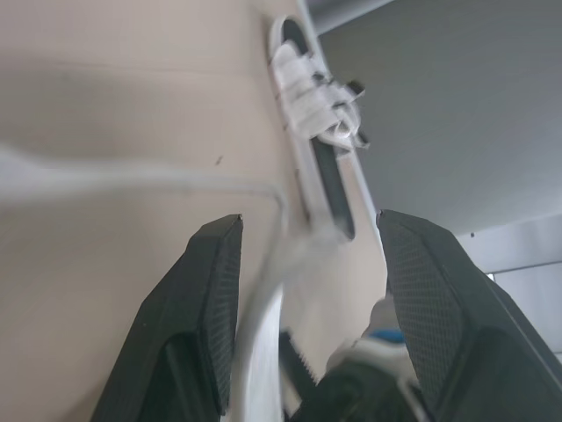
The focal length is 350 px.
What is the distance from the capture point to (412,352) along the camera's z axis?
0.084 metres

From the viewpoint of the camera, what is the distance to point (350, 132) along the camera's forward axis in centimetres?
38.8

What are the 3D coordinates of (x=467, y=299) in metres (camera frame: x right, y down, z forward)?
(0.033, 0.016, 0.062)

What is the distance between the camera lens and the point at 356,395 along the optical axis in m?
0.165

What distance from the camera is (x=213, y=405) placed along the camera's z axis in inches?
2.79

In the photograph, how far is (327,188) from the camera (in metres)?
0.354

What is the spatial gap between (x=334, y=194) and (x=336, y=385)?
225mm

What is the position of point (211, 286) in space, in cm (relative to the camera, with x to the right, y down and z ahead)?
(-1.4, 1.4, 6.6)

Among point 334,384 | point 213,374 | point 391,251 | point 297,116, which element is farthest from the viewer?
point 297,116

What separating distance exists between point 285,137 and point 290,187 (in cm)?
5.5

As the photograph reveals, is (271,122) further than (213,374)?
Yes

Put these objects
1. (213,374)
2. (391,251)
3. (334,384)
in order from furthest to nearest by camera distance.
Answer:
(334,384) > (391,251) > (213,374)

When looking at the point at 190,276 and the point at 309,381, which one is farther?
the point at 309,381

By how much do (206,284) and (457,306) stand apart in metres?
0.046

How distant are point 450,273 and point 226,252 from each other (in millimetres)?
46

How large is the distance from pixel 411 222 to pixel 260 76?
30.7 centimetres

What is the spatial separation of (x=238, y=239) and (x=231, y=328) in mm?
24

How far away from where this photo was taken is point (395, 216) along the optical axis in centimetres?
9.4

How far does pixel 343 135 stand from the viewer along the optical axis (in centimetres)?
38.7

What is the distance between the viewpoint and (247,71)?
0.330 metres

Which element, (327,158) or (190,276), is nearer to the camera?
(190,276)

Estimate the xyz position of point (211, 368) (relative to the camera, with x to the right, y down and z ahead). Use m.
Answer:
(-0.013, 0.029, 0.065)

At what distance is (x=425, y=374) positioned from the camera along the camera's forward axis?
0.250 ft
